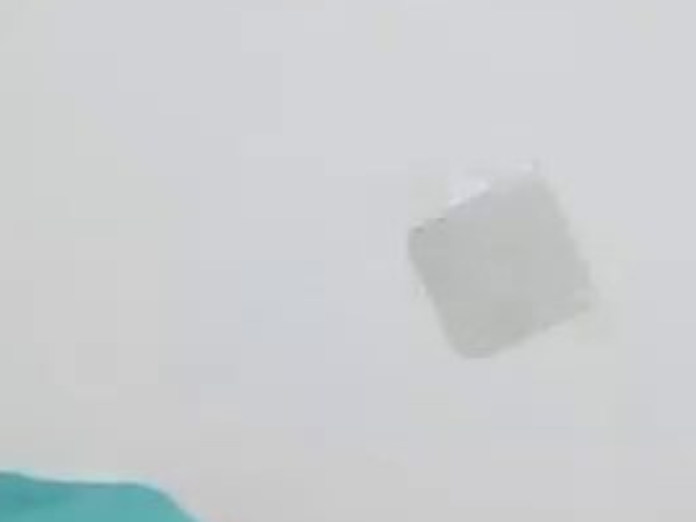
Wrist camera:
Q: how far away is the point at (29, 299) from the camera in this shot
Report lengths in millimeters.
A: 477 millimeters.
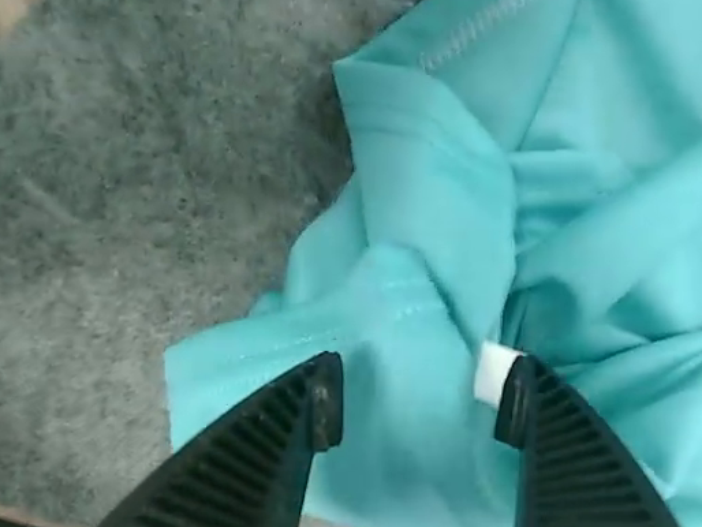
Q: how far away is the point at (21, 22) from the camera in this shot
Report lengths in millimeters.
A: 165 millimeters.
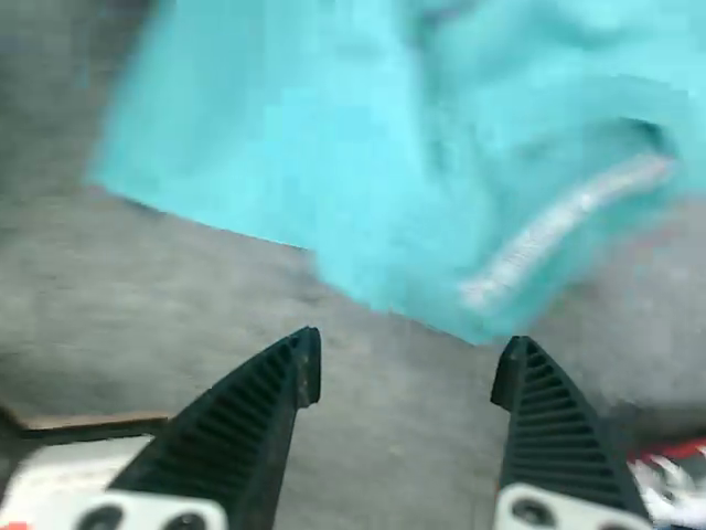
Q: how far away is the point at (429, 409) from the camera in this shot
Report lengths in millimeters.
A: 230 millimeters.
